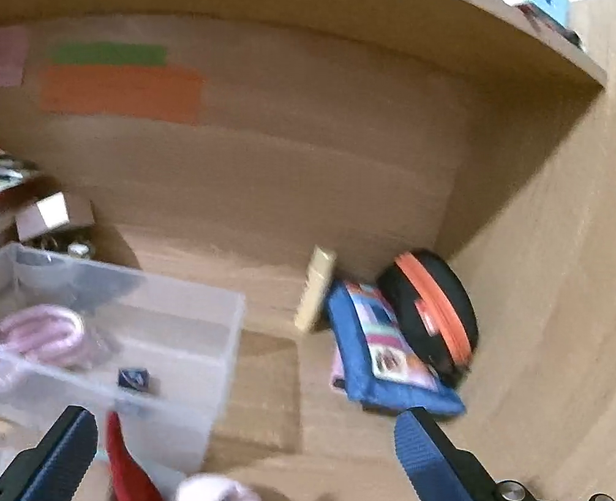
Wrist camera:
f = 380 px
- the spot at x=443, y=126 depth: 43.1cm
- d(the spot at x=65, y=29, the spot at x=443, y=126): 47.1cm
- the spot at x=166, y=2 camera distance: 32.0cm
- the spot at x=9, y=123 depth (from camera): 35.9cm
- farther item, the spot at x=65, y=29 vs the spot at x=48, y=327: The spot at x=65, y=29
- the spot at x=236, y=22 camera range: 36.7cm
